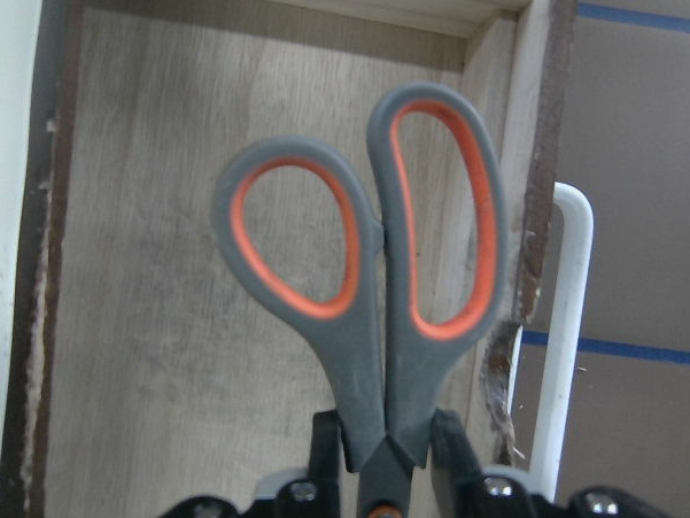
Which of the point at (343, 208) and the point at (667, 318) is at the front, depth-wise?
The point at (343, 208).
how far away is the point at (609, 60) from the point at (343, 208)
33.5 cm.
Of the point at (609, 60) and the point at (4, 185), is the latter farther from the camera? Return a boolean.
False
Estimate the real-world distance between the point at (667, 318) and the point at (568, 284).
20.2 cm.
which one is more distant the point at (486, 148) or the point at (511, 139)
The point at (511, 139).
